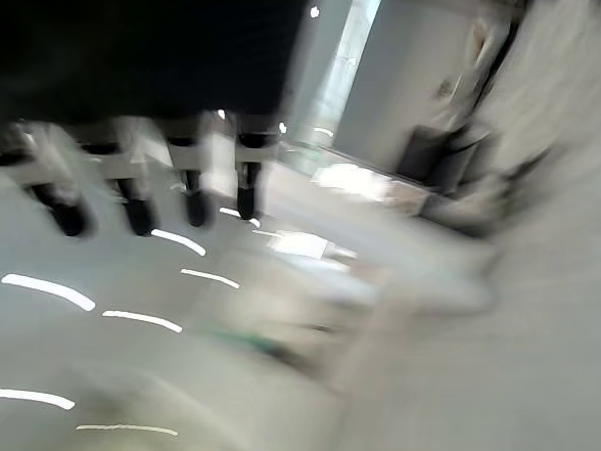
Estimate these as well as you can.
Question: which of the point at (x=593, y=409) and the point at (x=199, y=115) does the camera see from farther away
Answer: The point at (x=593, y=409).

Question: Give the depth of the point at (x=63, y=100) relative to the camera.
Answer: ~64 millimetres.

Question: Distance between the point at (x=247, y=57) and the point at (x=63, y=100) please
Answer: ~37 millimetres.

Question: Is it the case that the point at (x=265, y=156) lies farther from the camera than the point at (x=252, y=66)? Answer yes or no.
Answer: Yes.

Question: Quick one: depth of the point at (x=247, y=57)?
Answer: ~65 millimetres.

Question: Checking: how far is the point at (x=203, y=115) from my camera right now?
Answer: ~78 millimetres.

